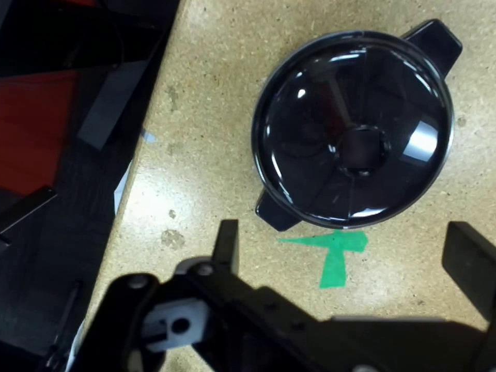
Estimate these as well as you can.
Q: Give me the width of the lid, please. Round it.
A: 12 cm
